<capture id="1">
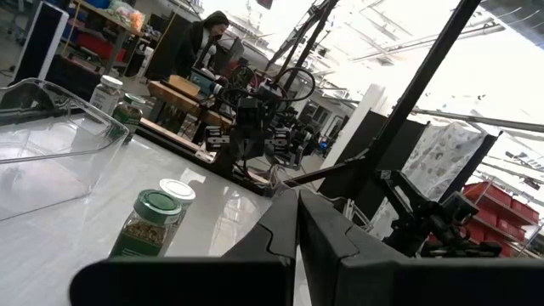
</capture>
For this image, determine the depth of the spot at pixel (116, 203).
42.2 centimeters.
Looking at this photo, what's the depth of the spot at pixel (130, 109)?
The camera is 56.4 centimeters from the spot at pixel (130, 109).
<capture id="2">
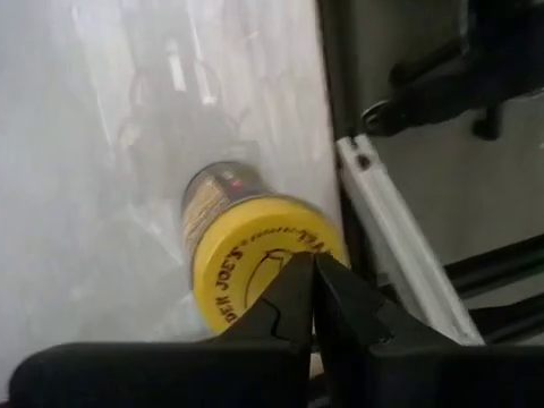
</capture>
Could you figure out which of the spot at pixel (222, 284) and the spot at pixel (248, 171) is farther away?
the spot at pixel (248, 171)
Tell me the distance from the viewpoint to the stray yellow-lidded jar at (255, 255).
Estimated at 12.3 centimeters.
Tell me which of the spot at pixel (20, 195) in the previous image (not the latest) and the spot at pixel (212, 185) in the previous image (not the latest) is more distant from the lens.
The spot at pixel (212, 185) in the previous image (not the latest), it's more distant.
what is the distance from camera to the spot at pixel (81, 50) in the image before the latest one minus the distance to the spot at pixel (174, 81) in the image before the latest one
152.2 centimeters more distance.
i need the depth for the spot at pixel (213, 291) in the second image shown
Looks like 12.1 centimeters.
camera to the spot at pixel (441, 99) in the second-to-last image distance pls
417.6 centimeters.
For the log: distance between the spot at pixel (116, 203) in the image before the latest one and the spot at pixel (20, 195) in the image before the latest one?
They're about 11.5 centimeters apart.
